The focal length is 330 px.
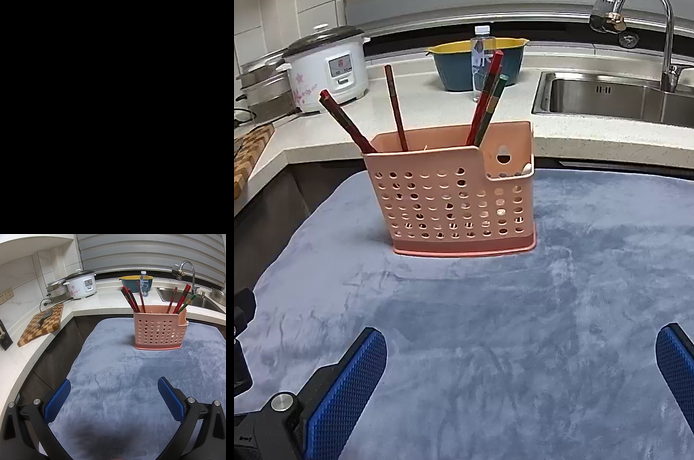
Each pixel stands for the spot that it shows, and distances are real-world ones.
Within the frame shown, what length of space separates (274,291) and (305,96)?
665 millimetres

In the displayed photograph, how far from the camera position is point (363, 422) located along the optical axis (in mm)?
255

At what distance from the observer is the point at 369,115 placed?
0.78 metres

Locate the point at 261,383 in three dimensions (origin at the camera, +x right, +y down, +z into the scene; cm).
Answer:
(-23.0, 16.2, 29.0)

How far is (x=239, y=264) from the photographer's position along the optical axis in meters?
0.60

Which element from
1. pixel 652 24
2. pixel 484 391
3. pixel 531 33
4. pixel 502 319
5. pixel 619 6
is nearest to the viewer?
pixel 484 391

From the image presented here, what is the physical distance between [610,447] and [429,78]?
1066 millimetres

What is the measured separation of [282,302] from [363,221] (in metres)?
0.18

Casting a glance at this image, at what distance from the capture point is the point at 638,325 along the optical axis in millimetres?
281

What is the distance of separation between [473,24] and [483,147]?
2.935 ft

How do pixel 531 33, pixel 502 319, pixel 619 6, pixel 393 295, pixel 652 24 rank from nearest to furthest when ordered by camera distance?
pixel 502 319
pixel 393 295
pixel 619 6
pixel 652 24
pixel 531 33

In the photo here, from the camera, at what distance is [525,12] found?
0.92 metres

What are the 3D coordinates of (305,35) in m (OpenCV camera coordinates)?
(-0.685, -0.777, 1.083)

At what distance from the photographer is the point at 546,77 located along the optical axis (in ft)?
3.00

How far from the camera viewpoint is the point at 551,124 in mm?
591

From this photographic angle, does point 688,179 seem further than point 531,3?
No

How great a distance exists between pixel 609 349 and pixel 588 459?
0.11 m

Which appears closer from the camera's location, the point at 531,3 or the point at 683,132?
the point at 683,132

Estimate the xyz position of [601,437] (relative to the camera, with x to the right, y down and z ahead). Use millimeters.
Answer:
(102, 165, 210)

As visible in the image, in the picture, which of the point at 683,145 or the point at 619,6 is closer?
the point at 683,145

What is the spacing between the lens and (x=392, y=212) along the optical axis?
15.59 inches

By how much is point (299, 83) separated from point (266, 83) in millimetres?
188

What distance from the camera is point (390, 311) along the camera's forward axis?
1.168 ft
